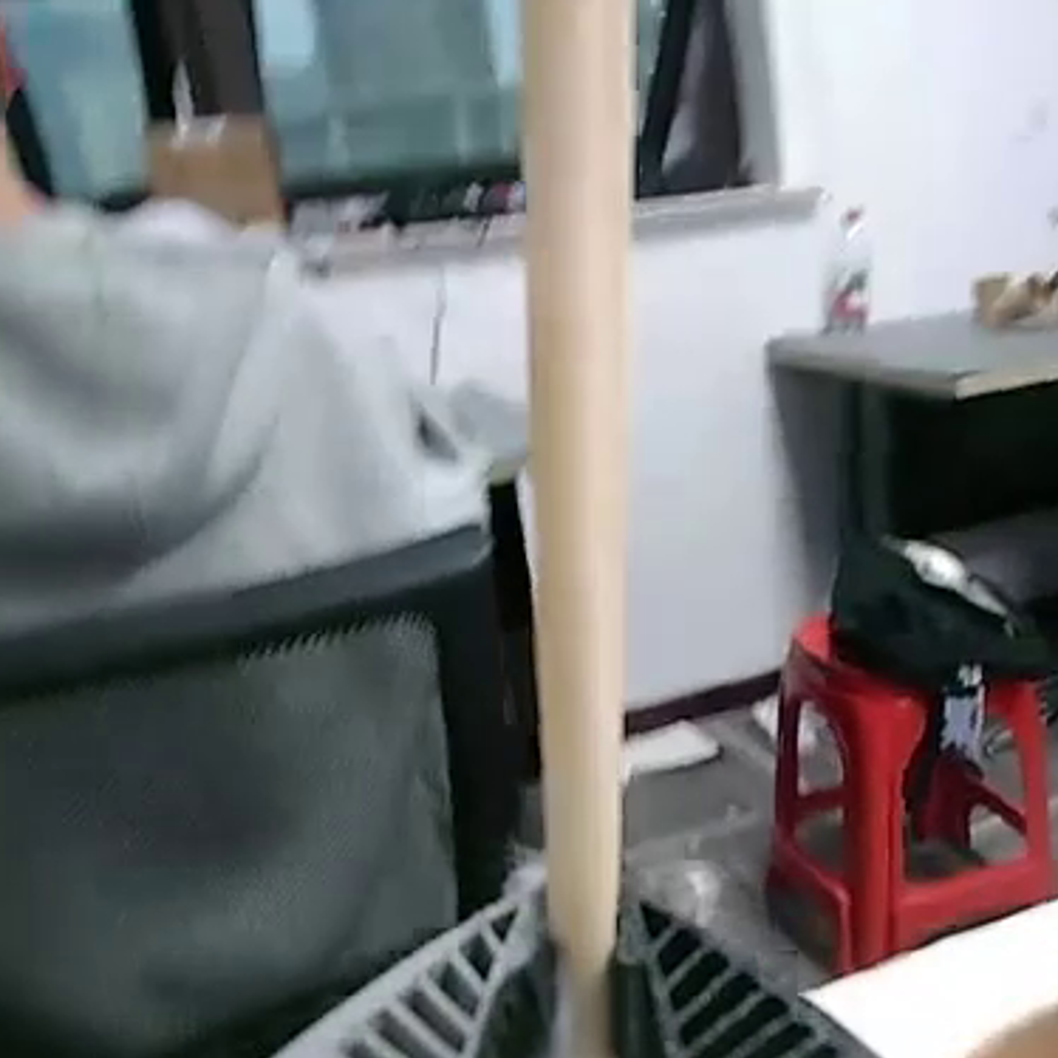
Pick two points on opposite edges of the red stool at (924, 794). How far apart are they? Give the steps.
Real span: about 37.1 cm
Edge pixels: (776, 794), (1048, 794)
Span in the image = 1048 - 776 = 272 px
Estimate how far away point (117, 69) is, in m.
1.904
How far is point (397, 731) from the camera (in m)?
0.610
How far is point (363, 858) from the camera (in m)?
0.639
